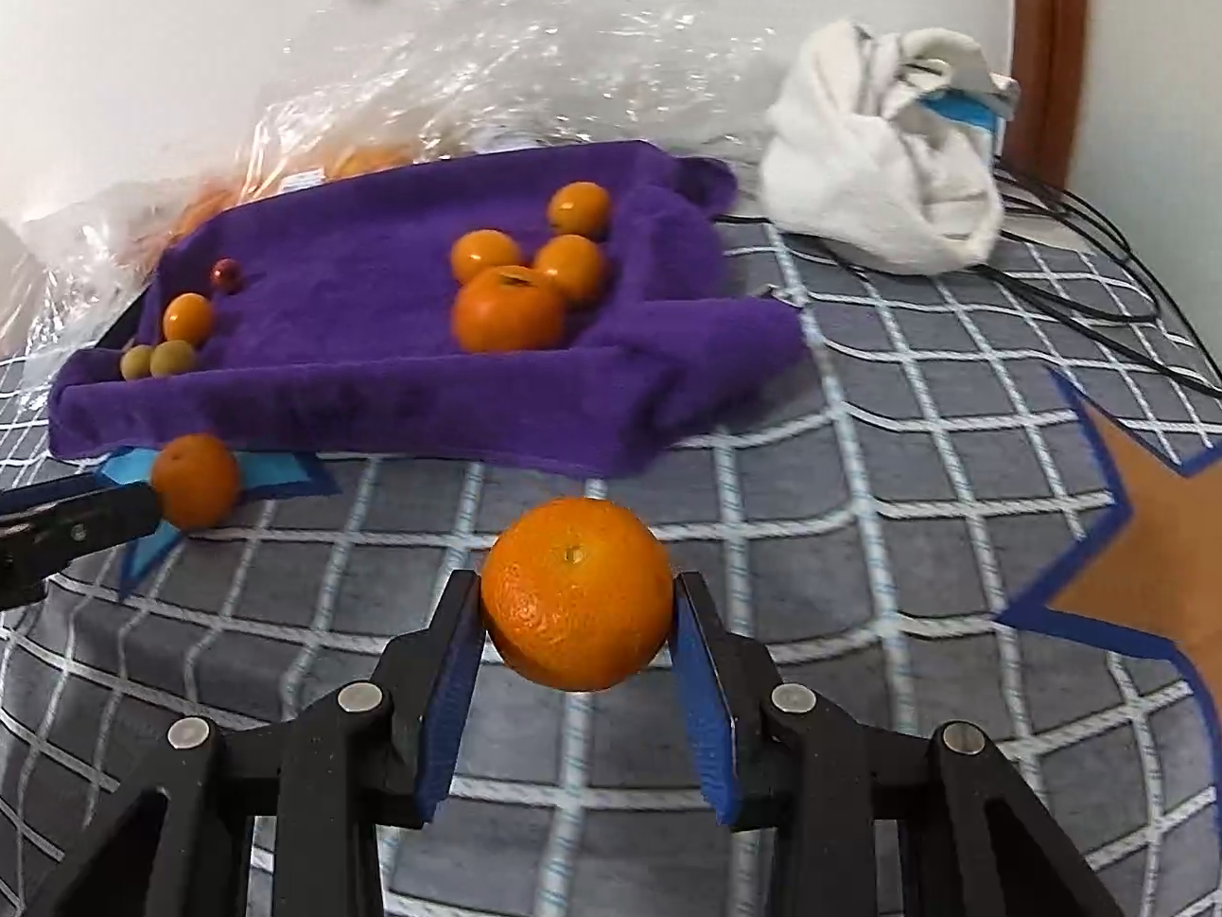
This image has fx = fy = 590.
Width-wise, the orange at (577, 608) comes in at 4 cm.
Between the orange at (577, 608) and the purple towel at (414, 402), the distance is 12 cm.
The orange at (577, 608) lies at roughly 10 cm from the camera.
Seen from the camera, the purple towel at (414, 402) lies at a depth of 20 cm.
